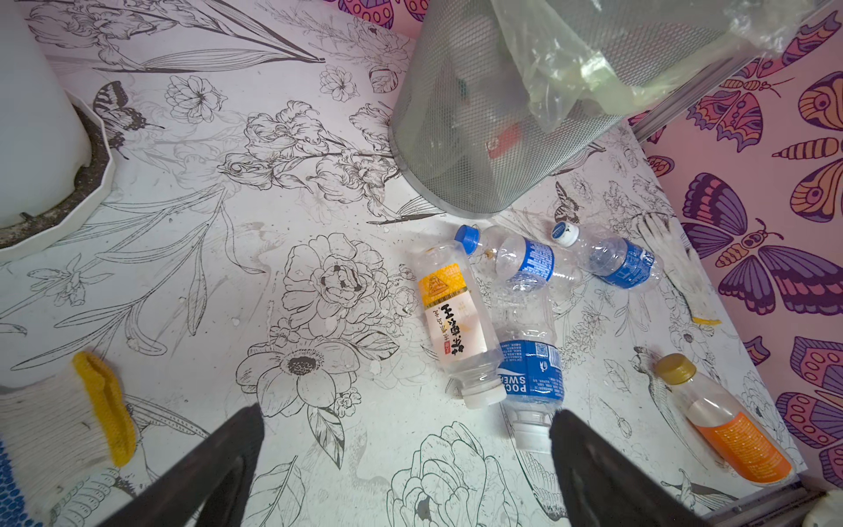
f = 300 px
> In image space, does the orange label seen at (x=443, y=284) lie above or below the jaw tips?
above
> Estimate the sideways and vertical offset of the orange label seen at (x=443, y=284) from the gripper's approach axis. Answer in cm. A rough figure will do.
right: 4 centimeters / down: 7 centimeters
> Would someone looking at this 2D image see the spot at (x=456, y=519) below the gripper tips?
yes
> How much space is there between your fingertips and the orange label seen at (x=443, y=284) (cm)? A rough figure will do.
around 21 centimeters
